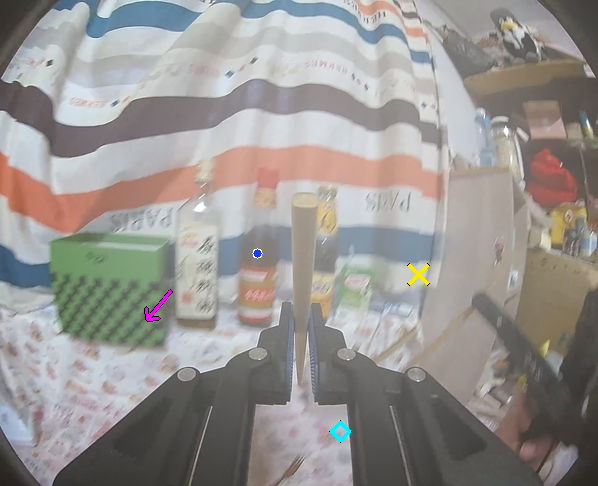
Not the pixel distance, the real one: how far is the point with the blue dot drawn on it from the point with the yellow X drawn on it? 34.1 centimeters.
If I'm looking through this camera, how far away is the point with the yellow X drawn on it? 44.5 centimeters.
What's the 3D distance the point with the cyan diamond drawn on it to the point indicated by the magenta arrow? 33.5 centimeters.
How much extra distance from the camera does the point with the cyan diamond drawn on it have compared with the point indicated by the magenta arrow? 4.9 centimeters.
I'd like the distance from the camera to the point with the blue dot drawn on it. 34.6 centimeters.
